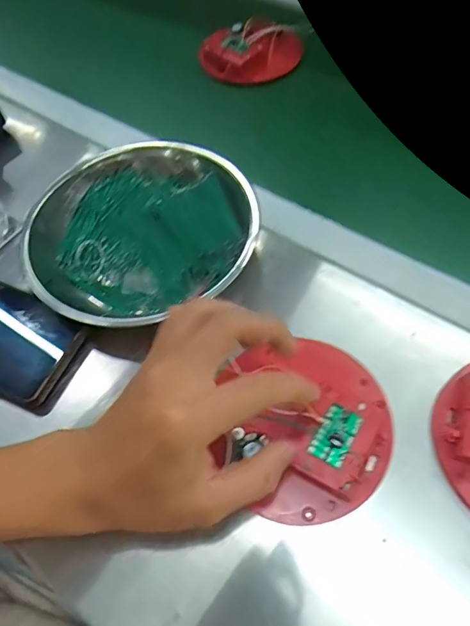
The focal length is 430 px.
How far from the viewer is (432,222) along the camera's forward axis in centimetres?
59.2

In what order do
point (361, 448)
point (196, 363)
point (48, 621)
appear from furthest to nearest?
1. point (48, 621)
2. point (361, 448)
3. point (196, 363)

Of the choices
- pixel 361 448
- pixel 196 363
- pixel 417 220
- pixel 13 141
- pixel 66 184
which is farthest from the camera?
pixel 417 220

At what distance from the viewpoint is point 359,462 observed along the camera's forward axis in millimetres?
260

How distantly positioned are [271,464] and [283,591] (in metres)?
0.372

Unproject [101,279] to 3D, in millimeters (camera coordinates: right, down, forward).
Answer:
(-112, -28, 362)

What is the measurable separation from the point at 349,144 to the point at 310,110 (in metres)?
0.066

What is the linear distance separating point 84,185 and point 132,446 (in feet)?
0.892

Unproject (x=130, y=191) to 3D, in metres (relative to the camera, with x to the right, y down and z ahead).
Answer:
(-0.095, -0.110, 0.392)

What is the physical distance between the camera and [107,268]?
1.192 ft

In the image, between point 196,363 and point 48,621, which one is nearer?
point 196,363

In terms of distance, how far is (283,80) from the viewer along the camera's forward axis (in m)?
0.535

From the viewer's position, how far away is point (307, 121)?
563 millimetres

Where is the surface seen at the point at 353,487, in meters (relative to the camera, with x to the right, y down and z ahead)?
(0.073, 0.108, 0.266)

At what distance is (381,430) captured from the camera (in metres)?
0.275

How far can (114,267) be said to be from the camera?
364mm

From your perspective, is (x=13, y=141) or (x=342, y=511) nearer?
(x=342, y=511)

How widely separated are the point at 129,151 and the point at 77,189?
6.1 centimetres

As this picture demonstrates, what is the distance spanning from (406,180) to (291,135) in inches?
6.52

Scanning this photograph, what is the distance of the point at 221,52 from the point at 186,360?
17.14 inches

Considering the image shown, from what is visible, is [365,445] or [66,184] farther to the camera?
[66,184]

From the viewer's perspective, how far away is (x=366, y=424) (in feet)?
0.889

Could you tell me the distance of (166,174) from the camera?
1.333ft
